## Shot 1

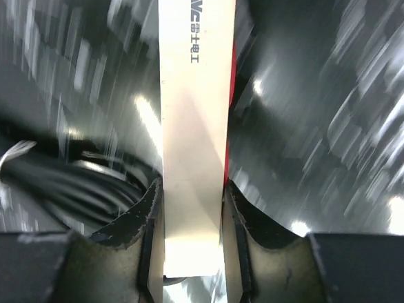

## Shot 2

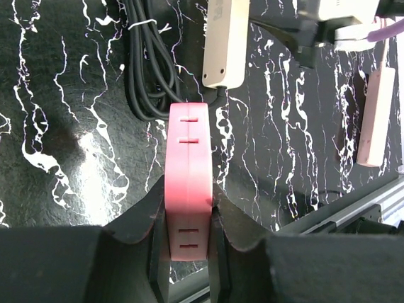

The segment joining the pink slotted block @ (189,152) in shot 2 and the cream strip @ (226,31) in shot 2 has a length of 24.7 centimetres.
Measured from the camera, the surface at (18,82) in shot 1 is 17.4 centimetres away.
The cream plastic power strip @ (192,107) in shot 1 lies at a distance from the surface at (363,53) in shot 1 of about 10.9 centimetres.
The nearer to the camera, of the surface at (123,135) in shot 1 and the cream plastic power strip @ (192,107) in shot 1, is the cream plastic power strip @ (192,107) in shot 1.
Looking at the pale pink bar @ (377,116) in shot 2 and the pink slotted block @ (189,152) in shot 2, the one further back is the pale pink bar.
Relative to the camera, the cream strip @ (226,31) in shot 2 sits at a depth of 31.3 centimetres.
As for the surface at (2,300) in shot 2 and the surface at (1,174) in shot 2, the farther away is the surface at (1,174) in shot 2.
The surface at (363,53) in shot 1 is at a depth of 15.1 centimetres.
